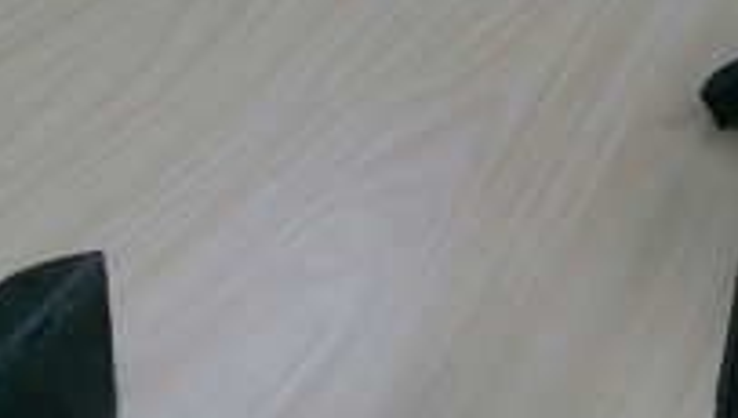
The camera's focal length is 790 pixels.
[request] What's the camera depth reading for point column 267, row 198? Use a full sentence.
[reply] The distance between the lens and point column 267, row 198 is 27.0 centimeters.
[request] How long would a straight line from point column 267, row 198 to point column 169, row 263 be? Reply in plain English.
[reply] Straight-line distance, point column 267, row 198 to point column 169, row 263: 4.2 centimeters.
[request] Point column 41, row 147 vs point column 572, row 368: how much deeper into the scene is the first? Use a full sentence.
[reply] The depth of point column 41, row 147 exceeds that of point column 572, row 368 by 3.8 centimeters.
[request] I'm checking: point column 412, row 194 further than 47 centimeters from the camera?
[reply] nope
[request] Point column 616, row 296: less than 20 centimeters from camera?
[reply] nope
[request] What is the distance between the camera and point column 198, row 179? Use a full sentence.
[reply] From the look of it, point column 198, row 179 is 27.3 centimeters from the camera.
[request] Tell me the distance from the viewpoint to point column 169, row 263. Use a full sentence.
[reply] The camera sees point column 169, row 263 at a depth of 24.9 centimeters.
